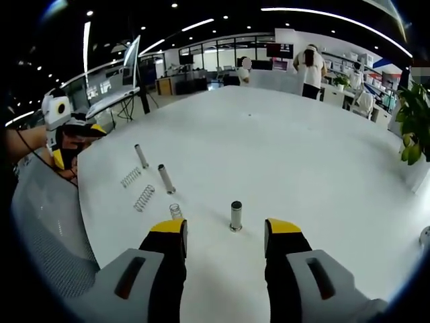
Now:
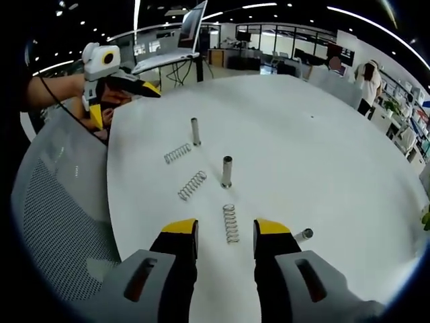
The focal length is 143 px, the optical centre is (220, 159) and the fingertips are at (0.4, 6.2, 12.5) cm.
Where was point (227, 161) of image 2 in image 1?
[160, 168]
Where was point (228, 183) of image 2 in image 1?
[171, 189]
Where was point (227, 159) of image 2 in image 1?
[160, 167]
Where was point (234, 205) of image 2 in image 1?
[178, 205]
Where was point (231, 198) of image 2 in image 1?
[177, 200]
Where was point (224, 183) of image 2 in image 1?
[169, 190]
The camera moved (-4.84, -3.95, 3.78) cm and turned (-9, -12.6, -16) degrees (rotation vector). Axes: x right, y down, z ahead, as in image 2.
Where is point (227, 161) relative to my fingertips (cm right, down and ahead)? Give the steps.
In image 1: (160, 168)
Lens distortion: too large to triangulate
Depth by eye ≈ 17.6 cm
Right of the camera = (x - centre x) · depth / focal length = (227 - 220) · 17.6 / 143 = 0.9 cm
Down from the camera = (y - centre y) · depth / focal length = (161 - 159) · 17.6 / 143 = 0.2 cm
From the fingertips = (right, down, depth) - fingertips = (0.9, 0.2, 17.6) - (0.4, 6.2, 12.5) = (0.5, -6.0, 5.1) cm
If I closed now, would that point be between the fingertips? no
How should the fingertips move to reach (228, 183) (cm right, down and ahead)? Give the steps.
In image 1: (171, 189)
Lens distortion: too large to triangulate
Depth by eye ≈ 20.6 cm
Right of the camera = (x - centre x) · depth / focal length = (228 - 220) · 20.6 / 143 = 1.2 cm
Down from the camera = (y - centre y) · depth / focal length = (183 - 159) · 20.6 / 143 = 3.5 cm
From the fingertips = (right, down, depth) - fingertips = (1.2, 3.5, 20.6) - (0.4, 6.2, 12.5) = (0.8, -2.7, 8.1) cm
If I closed now, would that point be between the fingertips? no
